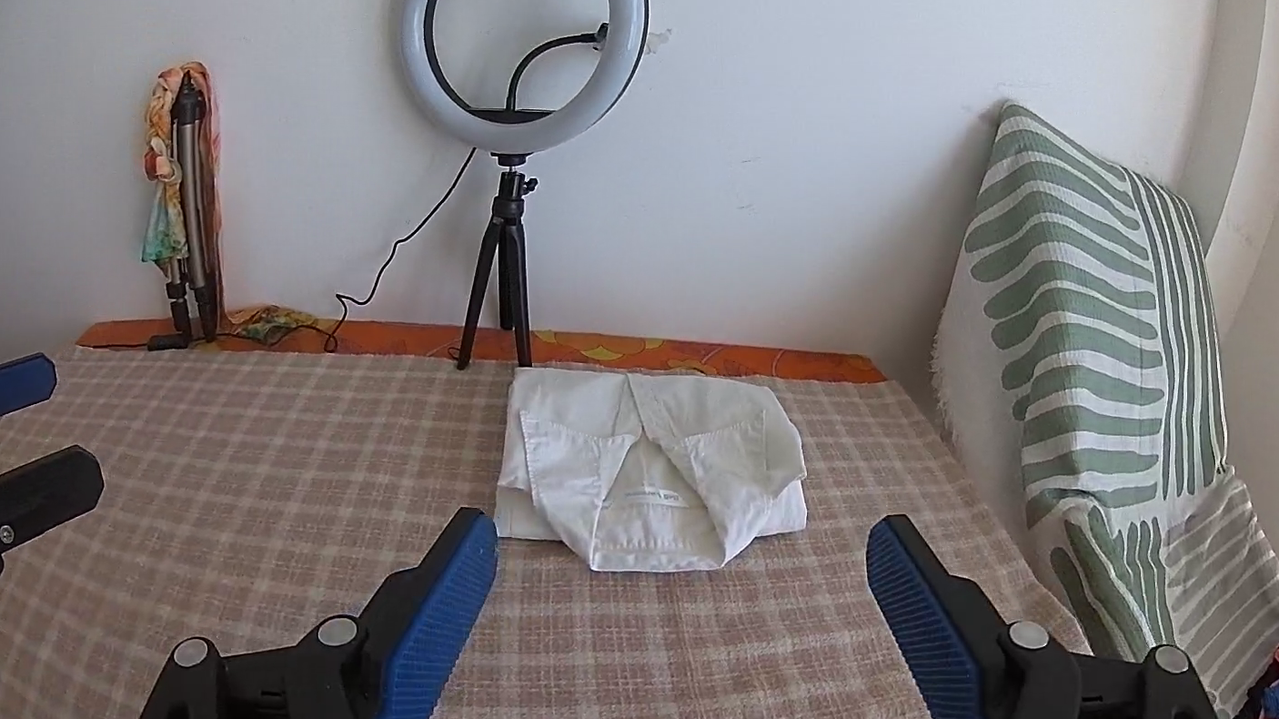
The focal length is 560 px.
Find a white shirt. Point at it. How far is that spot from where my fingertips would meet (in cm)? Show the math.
Where the fingertips would meet: pixel (684, 530), depth ≈ 12.9 cm
White shirt: pixel (647, 470), depth ≈ 43.7 cm
Ahead = object depth - fingertip depth = 43.7 - 12.9 = 30.8 cm
Right of the fingertips ≈ -2.6 cm
Down from the fingertips ≈ 3.9 cm
Straight-line distance = √(ahead² + right² + down²) = √(30.8² + (-2.6)² + 3.9²) = 31.2 cm
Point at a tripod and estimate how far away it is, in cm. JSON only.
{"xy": [505, 228], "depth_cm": 51.0}
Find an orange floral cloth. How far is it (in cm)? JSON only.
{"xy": [358, 335], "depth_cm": 57.1}
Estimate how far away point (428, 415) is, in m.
0.48
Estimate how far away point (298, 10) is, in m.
0.38
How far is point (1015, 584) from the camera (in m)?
0.42
